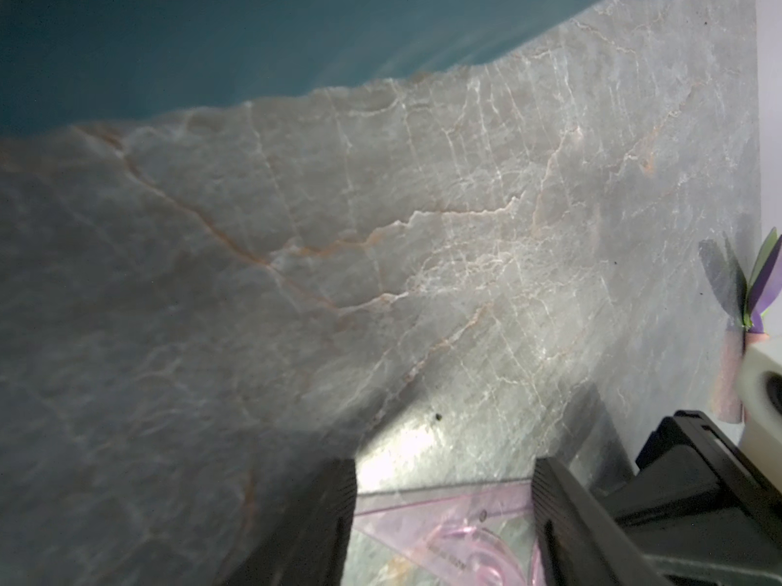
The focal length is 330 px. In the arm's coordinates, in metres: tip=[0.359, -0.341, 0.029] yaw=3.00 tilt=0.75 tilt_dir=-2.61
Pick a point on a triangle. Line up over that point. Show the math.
Triangle: at (442, 512)
Where the gripper would land: (403, 448)
Gap right in the picture ~ 0.016 m
Gap up in the picture ~ -0.027 m
Picture right, in the arm's axes = (cos(yaw), sin(yaw)) = (cos(3.00), sin(3.00)) = (-0.990, 0.141)
Picture up, in the arm's axes = (-sin(yaw), cos(yaw)) = (-0.141, -0.990)
Move = gap right * picture right + gap up * picture up = 0.016 * (-0.990, 0.141) + (-0.027) * (-0.141, -0.990) = (-0.012, 0.029) m
Goal = tip + move = (0.359, -0.341) + (-0.012, 0.029) = (0.347, -0.312) m
Length of the move = sqrt((-0.012)**2 + 0.029**2) = 0.031 m
Lined up before the move (within 0.02 m)? 0.031 >= 0.02, so no
